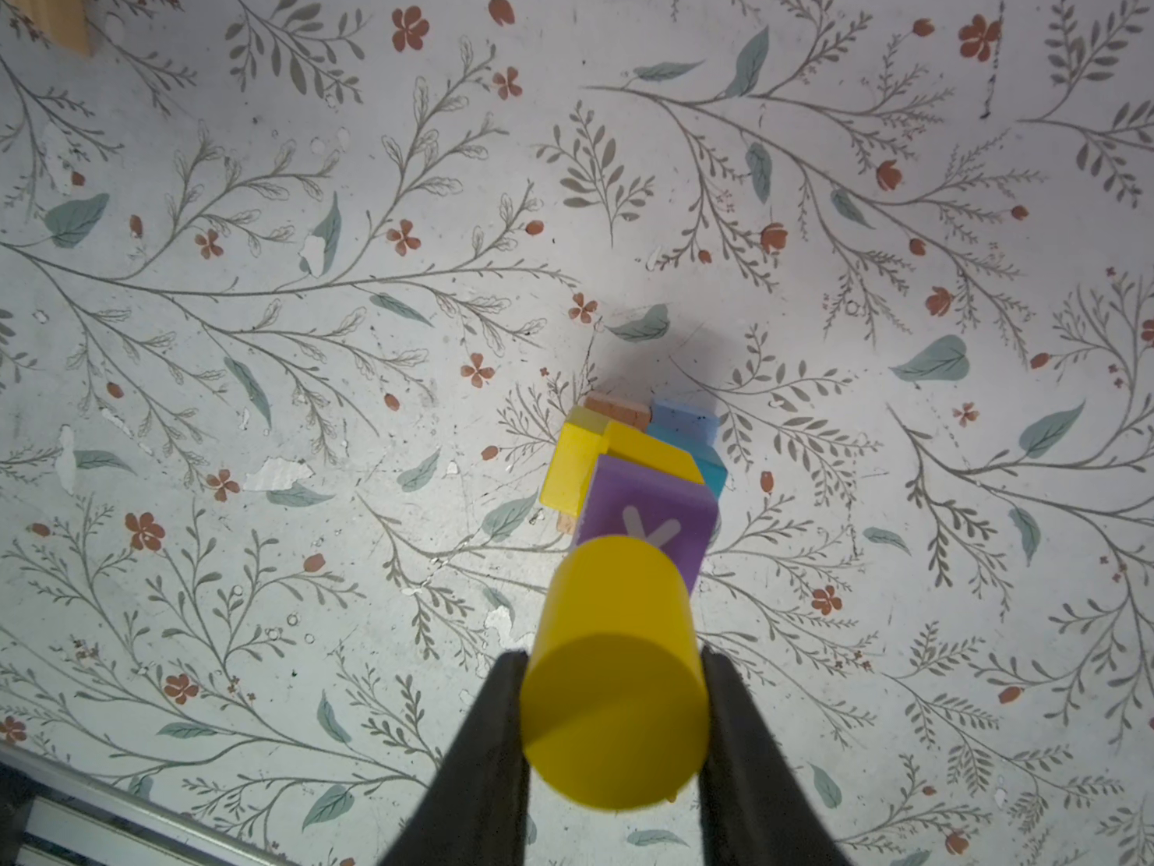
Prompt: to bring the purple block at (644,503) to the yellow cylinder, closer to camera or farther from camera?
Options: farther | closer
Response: closer

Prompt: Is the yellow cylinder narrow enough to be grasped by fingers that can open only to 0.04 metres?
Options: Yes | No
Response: Yes

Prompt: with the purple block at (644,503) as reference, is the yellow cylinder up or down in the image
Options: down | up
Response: down

